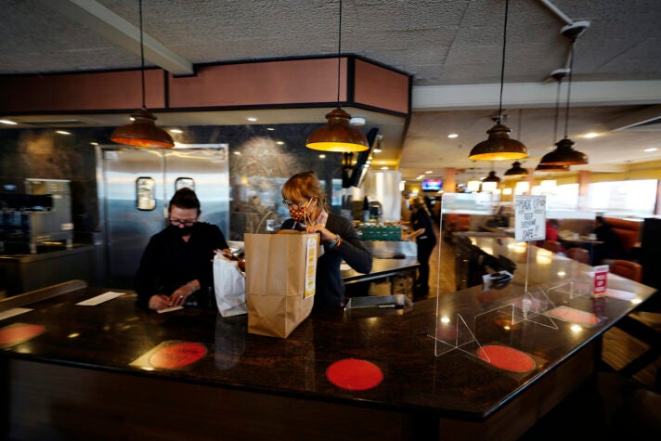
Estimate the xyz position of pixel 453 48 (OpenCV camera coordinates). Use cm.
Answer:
(129, -179, 297)

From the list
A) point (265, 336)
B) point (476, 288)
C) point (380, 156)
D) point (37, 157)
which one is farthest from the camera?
point (380, 156)

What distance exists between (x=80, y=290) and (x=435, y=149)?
8.39m

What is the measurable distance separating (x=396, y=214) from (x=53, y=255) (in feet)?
24.2

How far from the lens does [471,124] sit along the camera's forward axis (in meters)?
5.69

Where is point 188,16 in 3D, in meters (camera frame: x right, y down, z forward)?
(-1.24, -1.80, 2.54)

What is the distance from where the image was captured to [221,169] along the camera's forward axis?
171 inches

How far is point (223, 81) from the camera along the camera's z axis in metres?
3.46

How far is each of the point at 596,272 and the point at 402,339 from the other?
5.67 ft

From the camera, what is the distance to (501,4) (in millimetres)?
2269

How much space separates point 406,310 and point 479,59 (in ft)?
10.0

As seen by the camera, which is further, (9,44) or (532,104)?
(532,104)

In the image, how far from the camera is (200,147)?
4.35 m

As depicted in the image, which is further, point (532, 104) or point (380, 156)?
point (380, 156)

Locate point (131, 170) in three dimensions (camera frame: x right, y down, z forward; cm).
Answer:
(-316, -80, 460)

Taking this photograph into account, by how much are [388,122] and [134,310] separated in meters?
3.45

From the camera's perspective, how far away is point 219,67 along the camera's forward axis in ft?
11.4

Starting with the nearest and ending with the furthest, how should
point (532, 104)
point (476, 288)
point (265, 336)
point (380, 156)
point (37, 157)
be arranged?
1. point (265, 336)
2. point (476, 288)
3. point (532, 104)
4. point (37, 157)
5. point (380, 156)

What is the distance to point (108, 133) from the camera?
4.54 metres

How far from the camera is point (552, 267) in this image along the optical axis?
105 inches

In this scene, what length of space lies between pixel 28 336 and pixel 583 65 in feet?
17.7

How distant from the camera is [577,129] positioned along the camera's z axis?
5.96 meters

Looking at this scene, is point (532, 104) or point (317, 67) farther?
point (532, 104)
